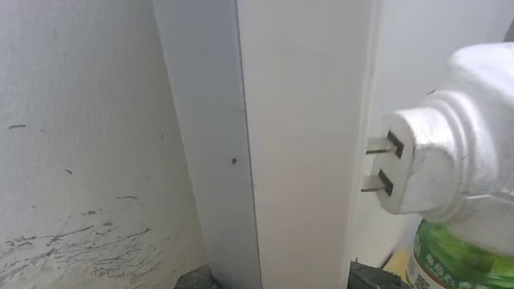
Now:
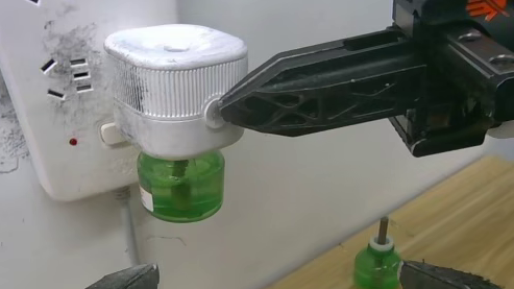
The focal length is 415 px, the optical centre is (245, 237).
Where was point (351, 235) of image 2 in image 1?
out of view
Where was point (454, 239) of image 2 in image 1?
out of view
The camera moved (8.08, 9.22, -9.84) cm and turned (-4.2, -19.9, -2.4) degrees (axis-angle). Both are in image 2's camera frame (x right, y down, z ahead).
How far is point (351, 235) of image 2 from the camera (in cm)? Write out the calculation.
In image 1: out of view, so can't triangulate
Estimated depth ≈ 45.4 cm
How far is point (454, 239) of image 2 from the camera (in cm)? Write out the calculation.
In image 1: out of view, so can't triangulate
Estimated depth ≈ 43.9 cm
